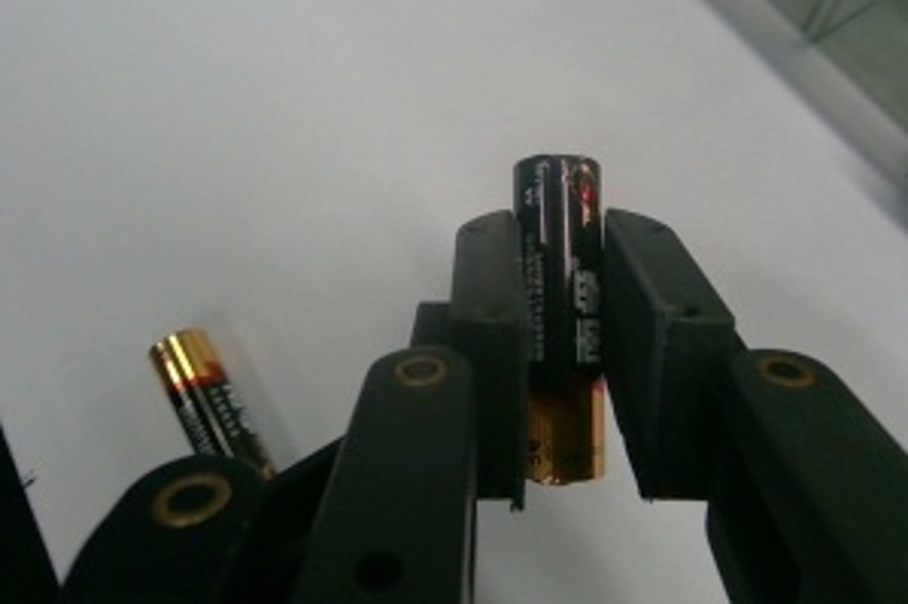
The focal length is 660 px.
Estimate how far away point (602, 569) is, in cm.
14.7
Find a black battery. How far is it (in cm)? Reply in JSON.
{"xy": [557, 180], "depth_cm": 9.4}
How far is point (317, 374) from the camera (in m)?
0.167
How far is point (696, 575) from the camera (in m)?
0.145
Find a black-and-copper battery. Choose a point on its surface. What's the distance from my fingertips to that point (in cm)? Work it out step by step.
Where the fingertips would meet: pixel (549, 277), depth ≈ 11.2 cm
Black-and-copper battery: pixel (214, 417), depth ≈ 15.7 cm
Ahead = object depth - fingertip depth = 15.7 - 11.2 = 4.5 cm
Right of the fingertips ≈ -7.6 cm
Down from the fingertips ≈ 3.6 cm
Total distance = √(ahead² + right² + down²) = √(4.5² + (-7.6)² + 3.6²) = 9.5 cm
